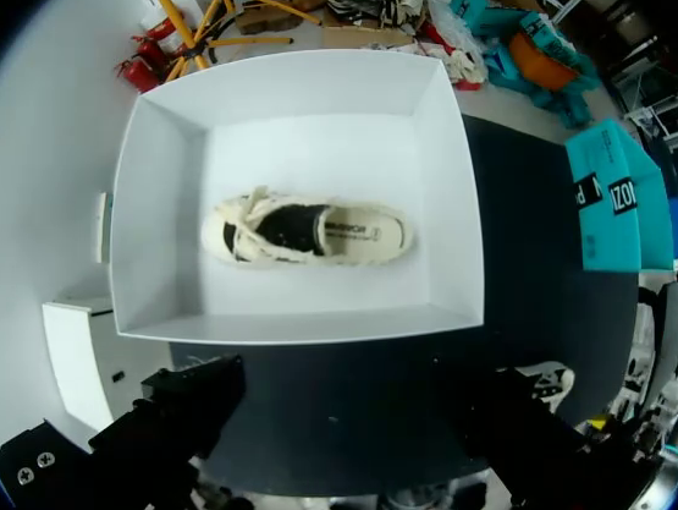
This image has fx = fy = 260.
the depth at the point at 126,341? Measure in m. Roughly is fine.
Roughly 0.93 meters
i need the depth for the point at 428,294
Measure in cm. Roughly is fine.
Roughly 34 centimeters
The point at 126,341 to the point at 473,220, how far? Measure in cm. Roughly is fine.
Roughly 149 centimeters
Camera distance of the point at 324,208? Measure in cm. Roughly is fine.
Roughly 28 centimeters
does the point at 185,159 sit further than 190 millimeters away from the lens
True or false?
True
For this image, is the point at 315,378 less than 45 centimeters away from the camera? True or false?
True
